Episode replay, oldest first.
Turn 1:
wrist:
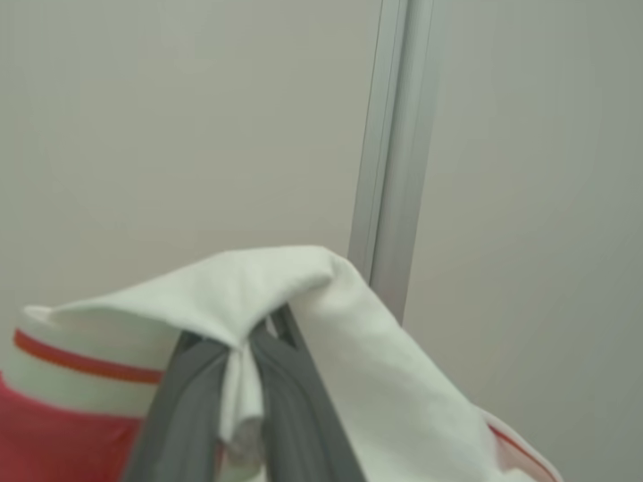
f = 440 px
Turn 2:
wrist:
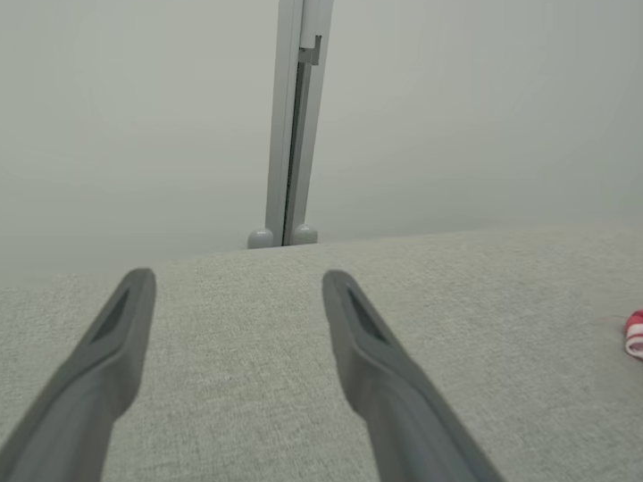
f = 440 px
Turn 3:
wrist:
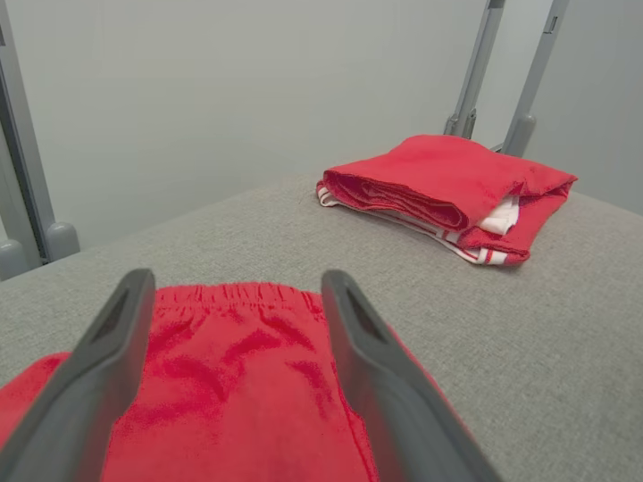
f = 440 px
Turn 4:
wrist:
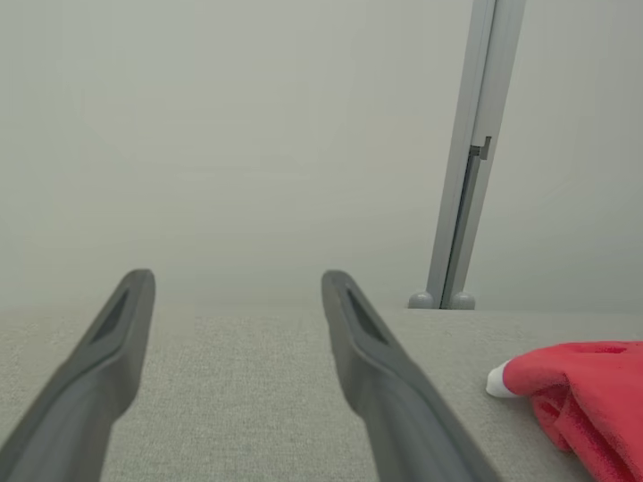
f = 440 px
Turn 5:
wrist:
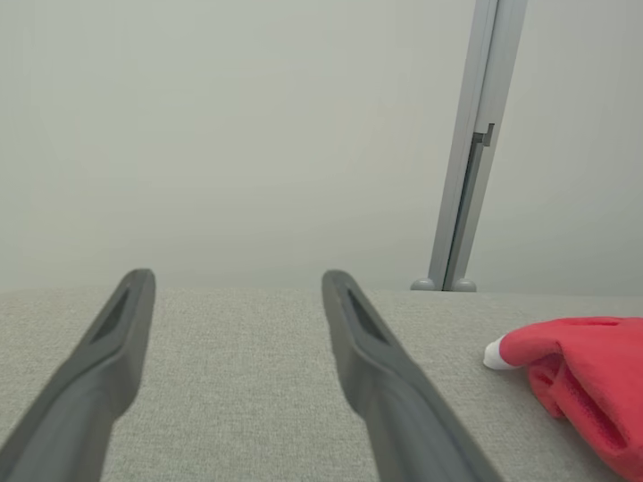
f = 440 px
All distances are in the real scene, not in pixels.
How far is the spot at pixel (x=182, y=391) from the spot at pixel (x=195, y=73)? Around 51.1cm, point to point.
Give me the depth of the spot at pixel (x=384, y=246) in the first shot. Close to 43.4cm.
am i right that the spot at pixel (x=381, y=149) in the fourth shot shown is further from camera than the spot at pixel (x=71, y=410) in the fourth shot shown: yes
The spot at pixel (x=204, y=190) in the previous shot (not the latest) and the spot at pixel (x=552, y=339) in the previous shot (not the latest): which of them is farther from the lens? It's the spot at pixel (x=204, y=190) in the previous shot (not the latest).
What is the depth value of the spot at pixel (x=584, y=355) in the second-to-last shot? Approximately 31.7cm.
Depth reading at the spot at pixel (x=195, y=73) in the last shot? It's roughly 64.6cm from the lens.
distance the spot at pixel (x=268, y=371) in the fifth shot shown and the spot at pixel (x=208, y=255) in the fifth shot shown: I'd say 46.6cm.
